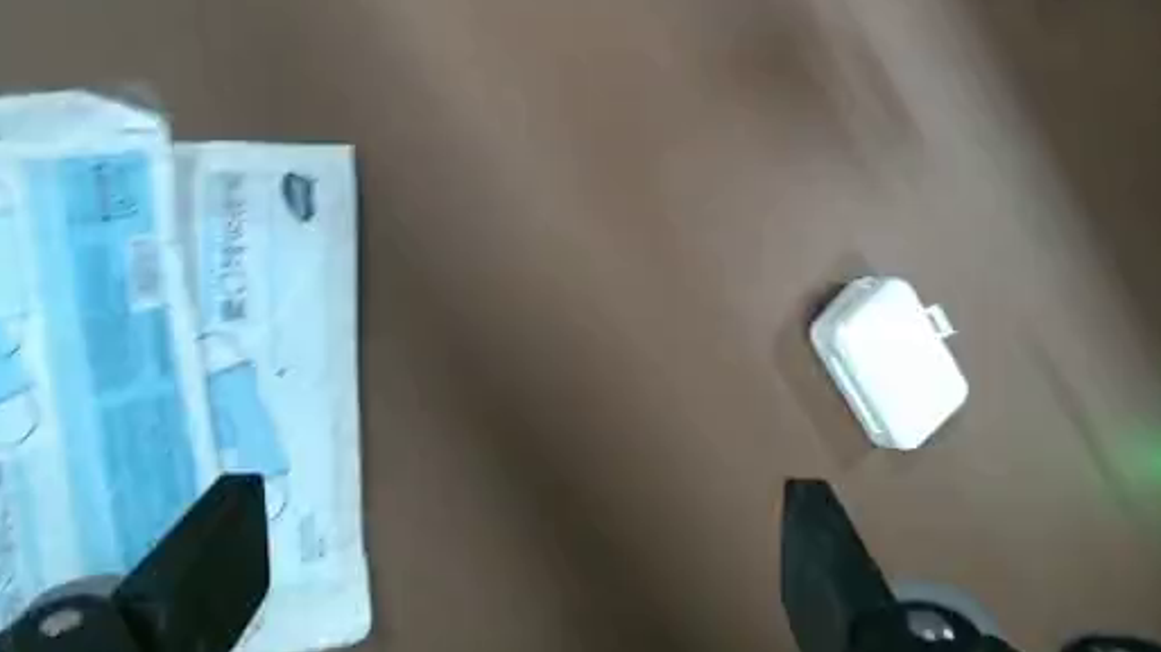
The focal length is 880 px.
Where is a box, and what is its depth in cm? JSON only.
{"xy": [892, 365], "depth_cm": 59.8}
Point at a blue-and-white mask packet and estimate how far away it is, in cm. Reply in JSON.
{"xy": [100, 331], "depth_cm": 37.9}
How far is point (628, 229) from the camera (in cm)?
55.7
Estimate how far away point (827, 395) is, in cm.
61.7
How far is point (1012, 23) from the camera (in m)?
0.82
